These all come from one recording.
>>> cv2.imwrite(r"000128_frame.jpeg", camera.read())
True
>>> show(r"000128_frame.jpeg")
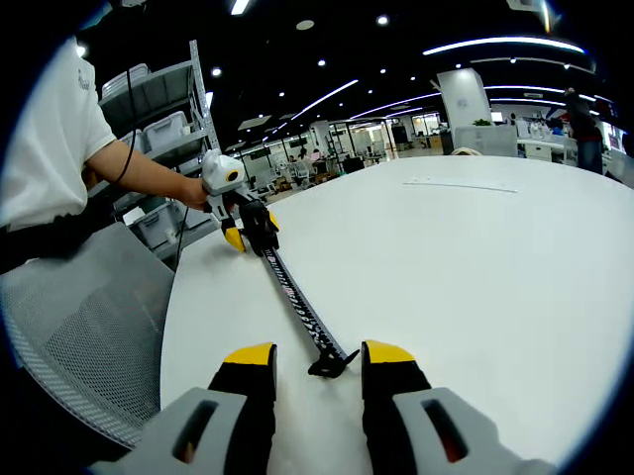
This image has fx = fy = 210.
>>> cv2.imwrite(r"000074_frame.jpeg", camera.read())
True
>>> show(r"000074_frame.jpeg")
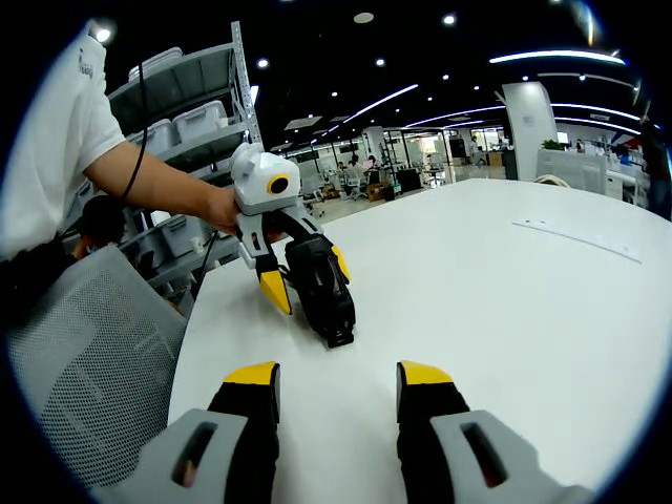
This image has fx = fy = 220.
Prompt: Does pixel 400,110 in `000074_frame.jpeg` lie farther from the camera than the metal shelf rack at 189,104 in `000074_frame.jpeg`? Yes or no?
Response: Yes

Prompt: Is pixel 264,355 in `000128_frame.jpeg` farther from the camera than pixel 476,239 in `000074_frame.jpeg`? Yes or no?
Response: No

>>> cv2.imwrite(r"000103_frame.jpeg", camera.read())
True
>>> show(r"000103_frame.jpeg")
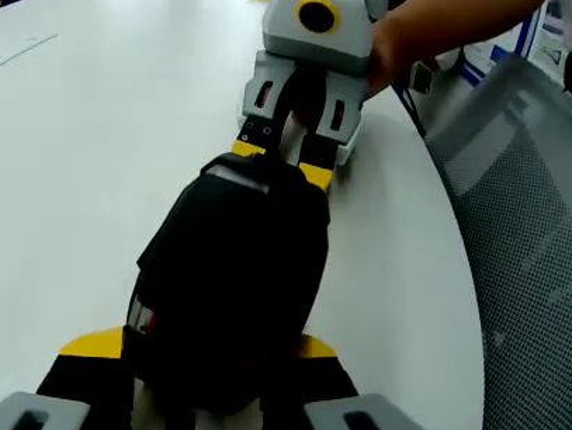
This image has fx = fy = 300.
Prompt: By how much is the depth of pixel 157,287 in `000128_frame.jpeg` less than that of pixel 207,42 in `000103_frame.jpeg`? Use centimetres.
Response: 7.9 centimetres

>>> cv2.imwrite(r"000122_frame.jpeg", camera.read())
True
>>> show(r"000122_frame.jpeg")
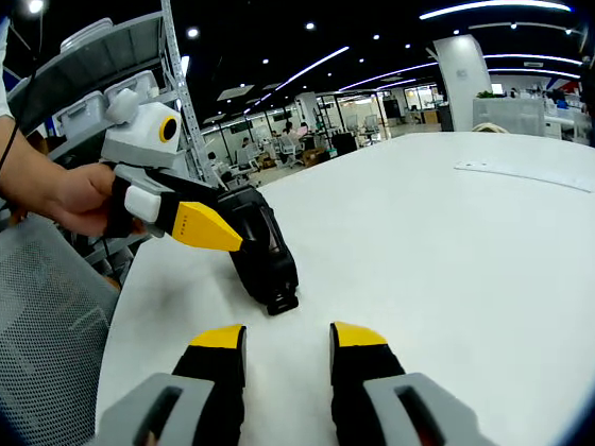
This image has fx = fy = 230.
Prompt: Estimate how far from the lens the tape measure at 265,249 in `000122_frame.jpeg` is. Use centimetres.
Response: 16.7 centimetres

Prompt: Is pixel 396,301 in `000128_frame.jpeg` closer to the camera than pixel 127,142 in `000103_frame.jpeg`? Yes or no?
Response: Yes

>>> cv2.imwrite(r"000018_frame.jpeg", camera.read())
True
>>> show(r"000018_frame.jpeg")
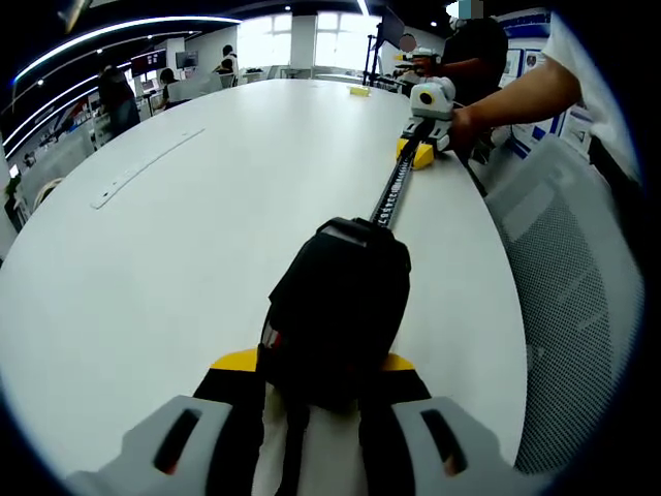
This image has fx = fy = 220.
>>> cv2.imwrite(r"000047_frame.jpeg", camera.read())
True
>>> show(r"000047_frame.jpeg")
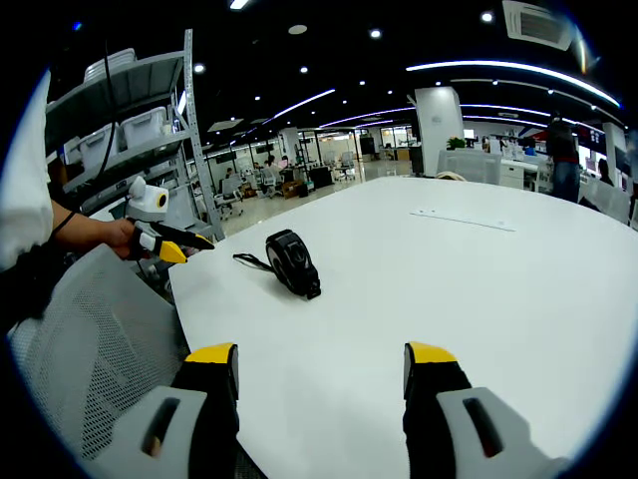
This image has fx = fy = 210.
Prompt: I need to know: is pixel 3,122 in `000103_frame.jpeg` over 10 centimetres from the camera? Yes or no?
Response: Yes

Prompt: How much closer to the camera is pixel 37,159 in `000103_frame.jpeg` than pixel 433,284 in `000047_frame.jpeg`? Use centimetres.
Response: 11.8 centimetres

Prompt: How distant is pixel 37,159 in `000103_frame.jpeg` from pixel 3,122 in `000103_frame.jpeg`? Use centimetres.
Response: 8.0 centimetres

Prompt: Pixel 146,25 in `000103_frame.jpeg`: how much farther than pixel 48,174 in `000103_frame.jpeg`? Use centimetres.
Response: 25.0 centimetres

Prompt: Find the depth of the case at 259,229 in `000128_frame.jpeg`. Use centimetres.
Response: 32.4 centimetres

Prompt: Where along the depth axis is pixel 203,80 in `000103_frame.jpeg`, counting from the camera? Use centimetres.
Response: 28.7 centimetres

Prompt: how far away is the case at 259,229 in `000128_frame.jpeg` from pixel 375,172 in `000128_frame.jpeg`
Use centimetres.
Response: 62.3 centimetres

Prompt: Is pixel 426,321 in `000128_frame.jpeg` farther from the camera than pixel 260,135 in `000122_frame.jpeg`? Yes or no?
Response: No

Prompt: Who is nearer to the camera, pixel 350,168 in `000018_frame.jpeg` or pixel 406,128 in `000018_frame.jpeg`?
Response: Pixel 350,168 in `000018_frame.jpeg`

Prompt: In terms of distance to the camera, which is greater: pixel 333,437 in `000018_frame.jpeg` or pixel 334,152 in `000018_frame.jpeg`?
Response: Pixel 334,152 in `000018_frame.jpeg`

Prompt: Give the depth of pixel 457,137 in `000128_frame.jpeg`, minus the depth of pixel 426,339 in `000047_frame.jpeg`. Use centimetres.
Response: 75.4 centimetres

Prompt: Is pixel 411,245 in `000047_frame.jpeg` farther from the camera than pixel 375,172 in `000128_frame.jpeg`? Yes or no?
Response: No

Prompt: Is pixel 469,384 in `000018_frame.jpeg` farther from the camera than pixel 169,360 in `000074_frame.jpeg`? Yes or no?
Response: No

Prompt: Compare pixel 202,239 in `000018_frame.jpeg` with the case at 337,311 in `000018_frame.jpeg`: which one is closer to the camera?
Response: The case at 337,311 in `000018_frame.jpeg`

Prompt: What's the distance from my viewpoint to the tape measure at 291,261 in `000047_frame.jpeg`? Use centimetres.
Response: 29.5 centimetres

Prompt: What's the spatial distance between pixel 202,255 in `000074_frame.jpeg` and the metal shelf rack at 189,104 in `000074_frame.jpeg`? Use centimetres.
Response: 118.0 centimetres

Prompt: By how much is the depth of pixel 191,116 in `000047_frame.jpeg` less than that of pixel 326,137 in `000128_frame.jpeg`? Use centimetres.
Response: 443.3 centimetres

